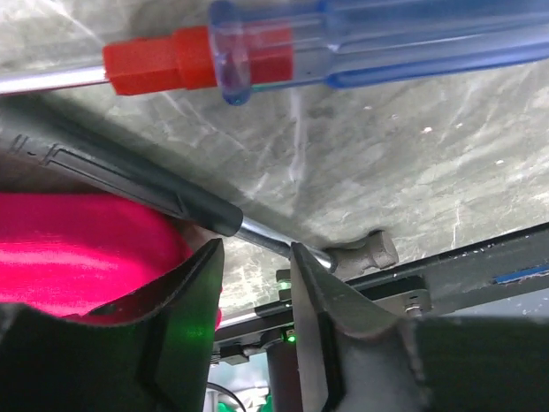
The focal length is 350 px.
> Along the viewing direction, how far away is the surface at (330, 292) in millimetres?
90
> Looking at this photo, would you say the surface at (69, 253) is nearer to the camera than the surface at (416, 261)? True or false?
True.
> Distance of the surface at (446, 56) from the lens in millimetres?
75
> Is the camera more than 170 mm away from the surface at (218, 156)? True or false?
False.
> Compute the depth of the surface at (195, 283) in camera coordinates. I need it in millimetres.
96
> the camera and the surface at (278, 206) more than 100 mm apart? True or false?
True.
